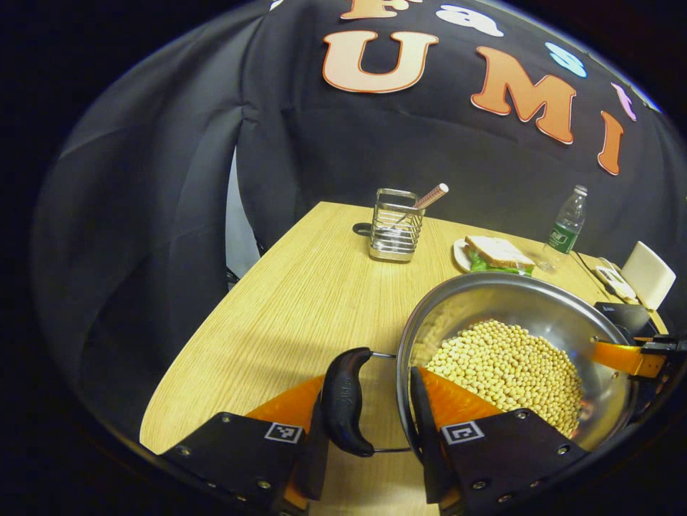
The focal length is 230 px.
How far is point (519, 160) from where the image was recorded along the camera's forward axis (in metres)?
0.451

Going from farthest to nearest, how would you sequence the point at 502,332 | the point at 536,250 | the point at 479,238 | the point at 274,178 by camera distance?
the point at 274,178 > the point at 536,250 > the point at 479,238 > the point at 502,332

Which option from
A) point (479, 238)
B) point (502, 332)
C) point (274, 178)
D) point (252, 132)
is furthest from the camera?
point (274, 178)

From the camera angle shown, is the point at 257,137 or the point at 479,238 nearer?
the point at 479,238

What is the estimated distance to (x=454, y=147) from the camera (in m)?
0.498

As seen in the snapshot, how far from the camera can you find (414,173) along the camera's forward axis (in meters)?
0.577

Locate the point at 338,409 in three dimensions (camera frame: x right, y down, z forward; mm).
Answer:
(-5, 85, 90)

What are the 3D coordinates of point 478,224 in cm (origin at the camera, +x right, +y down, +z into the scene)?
(40.8, -11.9, 60.3)

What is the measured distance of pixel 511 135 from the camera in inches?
16.30

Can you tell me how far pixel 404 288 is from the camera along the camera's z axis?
11.51 inches

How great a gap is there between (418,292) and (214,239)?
546mm

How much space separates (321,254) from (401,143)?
0.434m

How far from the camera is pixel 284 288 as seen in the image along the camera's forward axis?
0.268 metres

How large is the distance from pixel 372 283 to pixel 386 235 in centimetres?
8.8

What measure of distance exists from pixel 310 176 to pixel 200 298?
52.9 cm

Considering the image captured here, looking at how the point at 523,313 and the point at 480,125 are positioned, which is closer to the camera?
the point at 523,313

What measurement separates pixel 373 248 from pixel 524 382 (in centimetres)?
29.0

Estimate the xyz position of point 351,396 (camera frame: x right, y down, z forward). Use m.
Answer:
(0.002, 0.083, 0.101)

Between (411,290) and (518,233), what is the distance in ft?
1.858

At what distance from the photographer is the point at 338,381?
0.365ft

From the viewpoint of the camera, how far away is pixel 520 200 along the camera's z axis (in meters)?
0.515

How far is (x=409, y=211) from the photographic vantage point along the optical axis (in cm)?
30.5

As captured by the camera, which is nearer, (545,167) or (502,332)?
(502,332)
